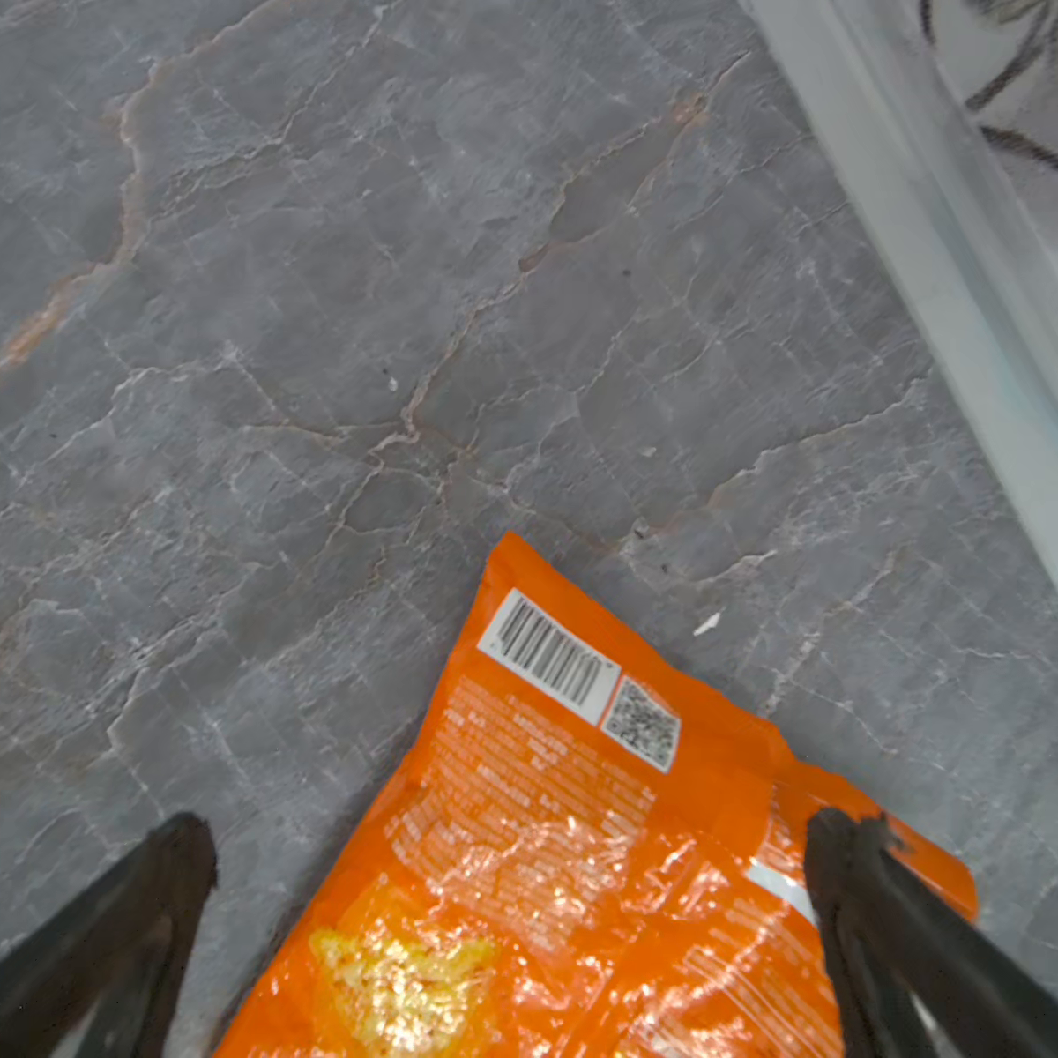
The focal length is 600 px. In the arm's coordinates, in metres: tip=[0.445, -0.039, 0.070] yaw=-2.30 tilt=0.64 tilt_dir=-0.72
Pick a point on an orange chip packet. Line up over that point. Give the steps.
Orange chip packet: pixel (560, 901)
Where the gripper would land: (497, 789)
Gap right in the image ~ 0.014 m
Gap up in the image ~ -0.021 m
Image right, in the arm's axes = (cos(yaw), sin(yaw)) = (cos(-2.30), sin(-2.30)) = (-0.666, -0.746)
Image up, in the arm's axes = (-sin(yaw), cos(yaw)) = (0.746, -0.666)
Move = gap right * image right + gap up * image up = 0.014 * (-0.666, -0.746) + (-0.021) * (0.746, -0.666) = (-0.025, 0.004) m
Goal = tip + move = (0.445, -0.039) + (-0.025, 0.004) = (0.420, -0.035) m
Distance to move = sqrt((-0.025)**2 + 0.004**2) = 0.025 m
Already lined up (within 0.02 m)? 0.025 >= 0.02, so no
